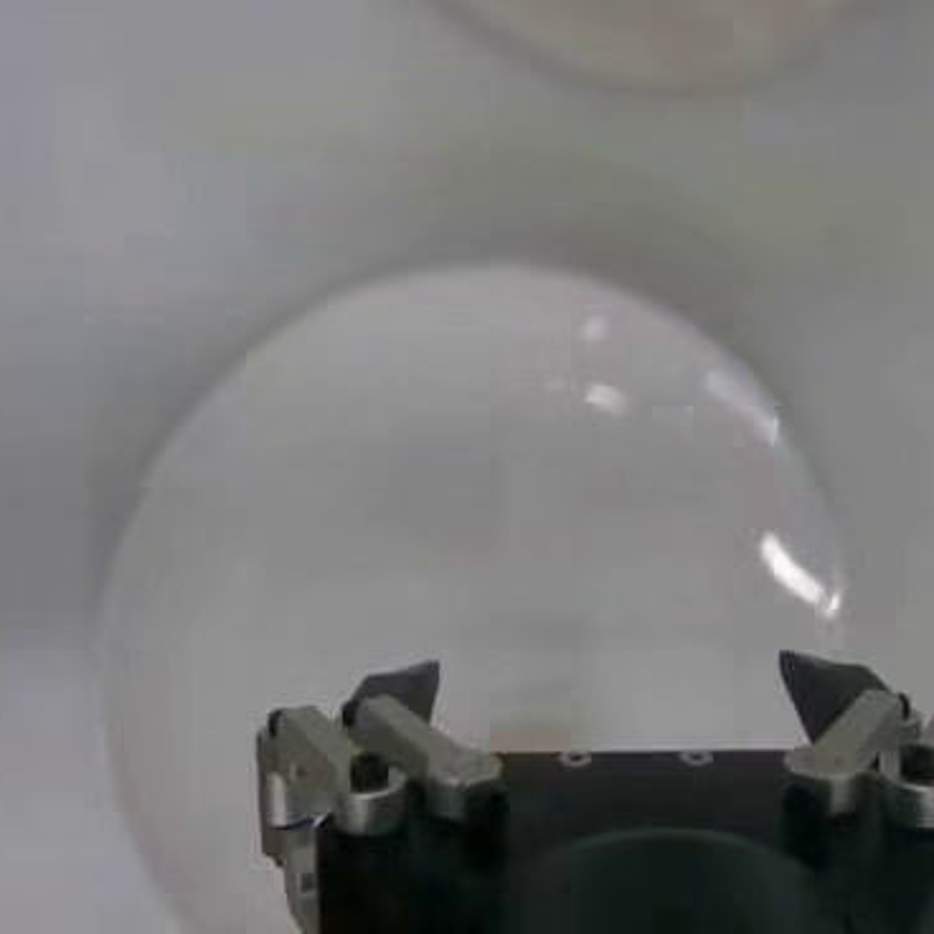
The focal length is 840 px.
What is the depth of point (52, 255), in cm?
31.3
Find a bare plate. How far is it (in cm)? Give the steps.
Location: (468, 511)
Edge pixels: (106, 685), (789, 441)
Apparent size = sqrt((789 - 106)**2 + (685 - 441)**2) = 725 px
Actual size ~ 29.9 cm
Distance = focal length * actual size / apparent size = 840 * 29.9 / 725 = 34.6 cm
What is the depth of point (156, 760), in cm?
30.5
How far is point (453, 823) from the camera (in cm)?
14.5
